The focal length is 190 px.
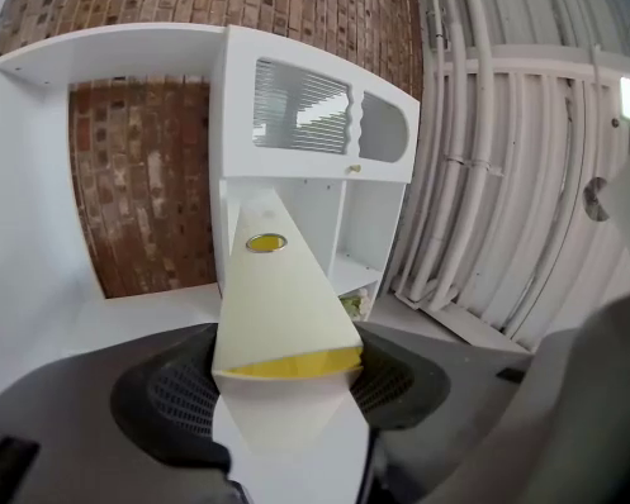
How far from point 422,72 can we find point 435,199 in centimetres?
89.1

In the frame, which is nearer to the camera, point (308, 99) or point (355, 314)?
point (308, 99)

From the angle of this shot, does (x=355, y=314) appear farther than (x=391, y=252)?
No

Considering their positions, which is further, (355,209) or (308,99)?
(355,209)

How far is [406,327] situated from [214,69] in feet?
5.818

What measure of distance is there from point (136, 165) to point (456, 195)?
173.7 cm

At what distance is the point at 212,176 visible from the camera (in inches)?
17.19

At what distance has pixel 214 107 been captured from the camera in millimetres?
331

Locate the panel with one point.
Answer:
[276, 308]

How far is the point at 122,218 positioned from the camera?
0.438m

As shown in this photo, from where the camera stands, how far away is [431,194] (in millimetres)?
1188

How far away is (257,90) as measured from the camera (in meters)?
0.274

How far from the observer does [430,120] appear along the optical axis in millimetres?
1039

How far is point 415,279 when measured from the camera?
4.452ft

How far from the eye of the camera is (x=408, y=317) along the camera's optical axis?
4.965 ft

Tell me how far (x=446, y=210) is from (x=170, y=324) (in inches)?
57.63

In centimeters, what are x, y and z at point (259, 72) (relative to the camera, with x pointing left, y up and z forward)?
(9.5, 33.8, 25.9)

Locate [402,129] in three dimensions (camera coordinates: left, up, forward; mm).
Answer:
(-306, 394, 547)
